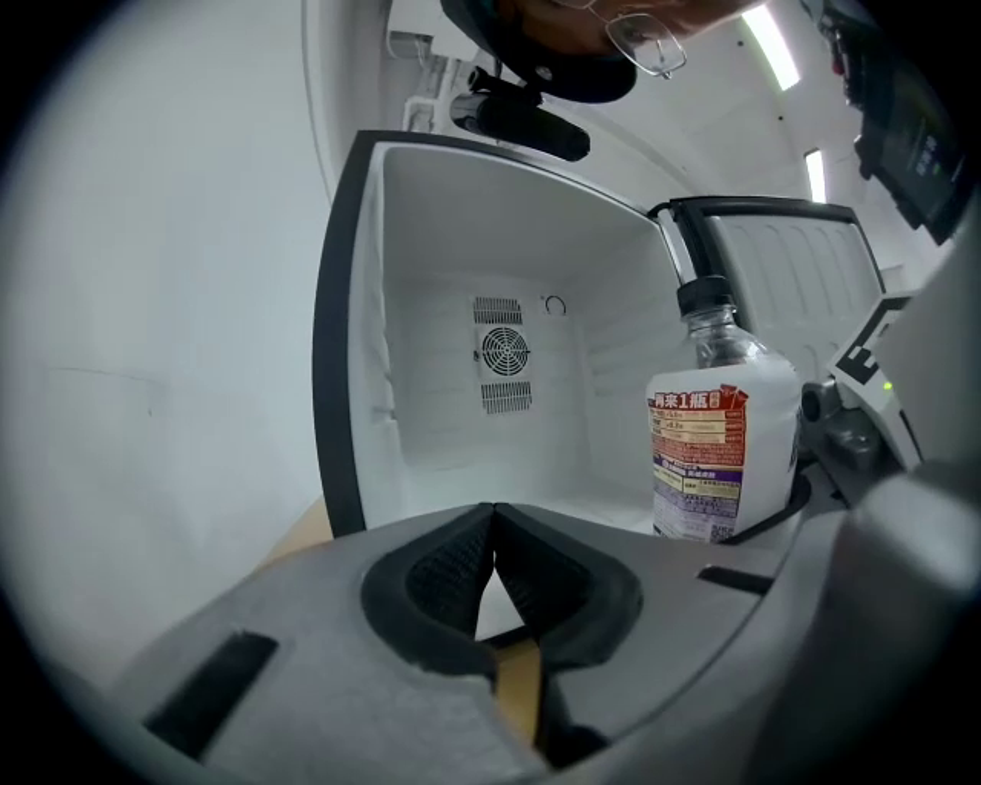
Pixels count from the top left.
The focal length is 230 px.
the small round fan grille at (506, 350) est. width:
0.082 metres.
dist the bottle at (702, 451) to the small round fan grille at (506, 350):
0.323 metres.
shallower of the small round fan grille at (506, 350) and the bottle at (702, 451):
The bottle.
